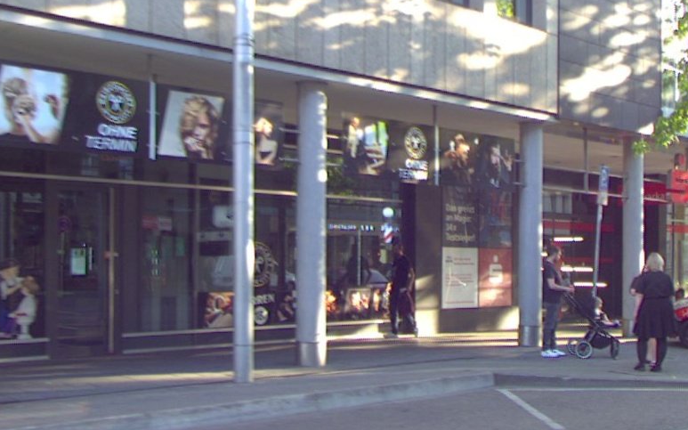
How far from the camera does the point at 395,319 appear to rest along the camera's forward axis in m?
17.0

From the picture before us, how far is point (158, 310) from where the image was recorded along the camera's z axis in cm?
1566

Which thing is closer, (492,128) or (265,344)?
(265,344)

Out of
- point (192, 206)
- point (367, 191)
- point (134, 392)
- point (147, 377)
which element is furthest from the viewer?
point (367, 191)

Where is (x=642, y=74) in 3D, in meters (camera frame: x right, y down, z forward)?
(5.82, -2.63, 17.49)

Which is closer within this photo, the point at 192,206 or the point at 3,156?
the point at 192,206

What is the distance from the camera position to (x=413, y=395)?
1011 centimetres

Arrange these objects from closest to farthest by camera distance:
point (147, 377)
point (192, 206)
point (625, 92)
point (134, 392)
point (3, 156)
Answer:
1. point (134, 392)
2. point (147, 377)
3. point (192, 206)
4. point (3, 156)
5. point (625, 92)

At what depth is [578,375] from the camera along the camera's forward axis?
11.4 meters

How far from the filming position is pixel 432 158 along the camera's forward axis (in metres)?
14.0

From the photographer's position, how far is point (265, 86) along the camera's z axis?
42.6 feet

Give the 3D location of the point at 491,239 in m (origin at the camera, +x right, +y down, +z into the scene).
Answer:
(3.24, 0.54, 19.48)

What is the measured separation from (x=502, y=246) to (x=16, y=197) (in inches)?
418

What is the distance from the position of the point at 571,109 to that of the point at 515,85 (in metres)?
1.64

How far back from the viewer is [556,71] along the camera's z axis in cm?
1565

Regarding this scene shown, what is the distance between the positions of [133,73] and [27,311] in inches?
146

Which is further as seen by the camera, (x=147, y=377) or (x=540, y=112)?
(x=540, y=112)

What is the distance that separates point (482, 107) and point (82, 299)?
744 centimetres

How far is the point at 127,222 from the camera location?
547 inches

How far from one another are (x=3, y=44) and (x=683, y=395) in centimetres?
900

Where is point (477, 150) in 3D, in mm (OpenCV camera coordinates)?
(2216, -1015, 14787)

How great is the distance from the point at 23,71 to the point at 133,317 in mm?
5126

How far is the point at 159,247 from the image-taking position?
46.8ft
